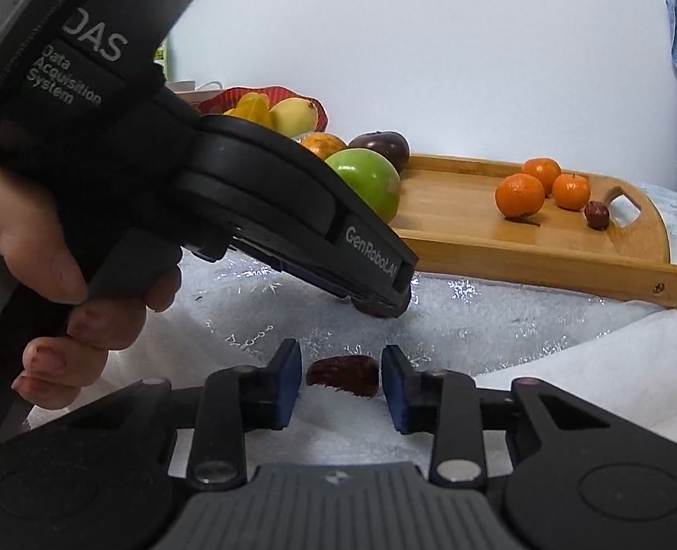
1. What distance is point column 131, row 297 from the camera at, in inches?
4.7 inches
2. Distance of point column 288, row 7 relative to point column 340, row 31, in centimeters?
12.9 centimeters
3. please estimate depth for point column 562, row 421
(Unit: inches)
3.0 inches
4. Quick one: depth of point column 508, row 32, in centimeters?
64.8 centimeters
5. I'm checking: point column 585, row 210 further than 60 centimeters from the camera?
No
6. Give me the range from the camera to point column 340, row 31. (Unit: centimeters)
74.2 centimeters
